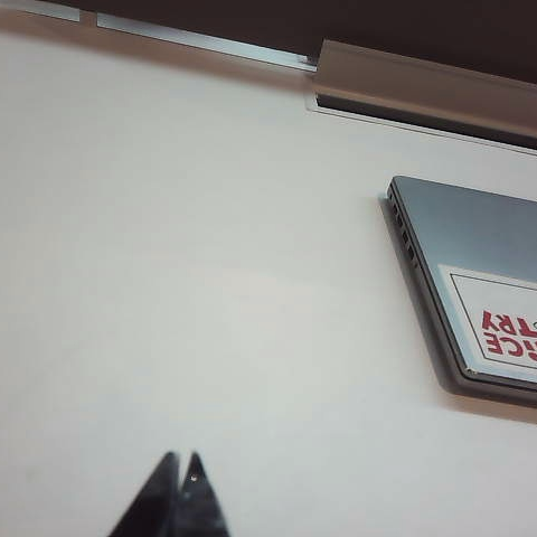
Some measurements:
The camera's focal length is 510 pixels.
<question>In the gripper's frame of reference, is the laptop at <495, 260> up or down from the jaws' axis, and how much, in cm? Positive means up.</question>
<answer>-9.4</answer>
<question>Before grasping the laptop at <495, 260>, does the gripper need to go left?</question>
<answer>Nope.</answer>
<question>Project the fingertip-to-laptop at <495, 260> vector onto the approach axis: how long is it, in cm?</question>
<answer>26.5</answer>
